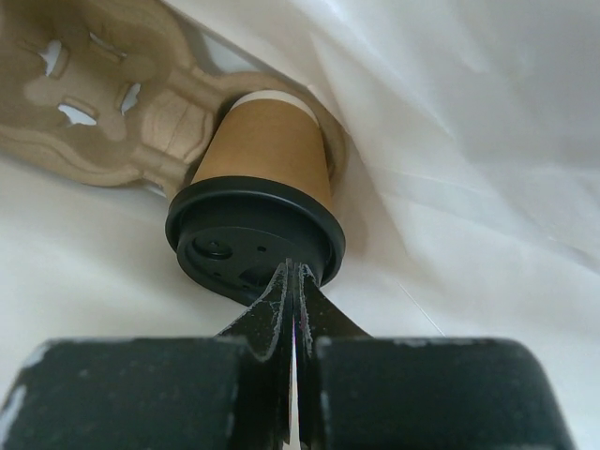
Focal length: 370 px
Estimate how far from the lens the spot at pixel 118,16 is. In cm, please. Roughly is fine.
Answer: About 21 cm
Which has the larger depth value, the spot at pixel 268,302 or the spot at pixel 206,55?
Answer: The spot at pixel 206,55
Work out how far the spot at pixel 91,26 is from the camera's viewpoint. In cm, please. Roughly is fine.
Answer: About 21 cm
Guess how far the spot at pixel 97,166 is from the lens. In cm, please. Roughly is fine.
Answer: About 24 cm
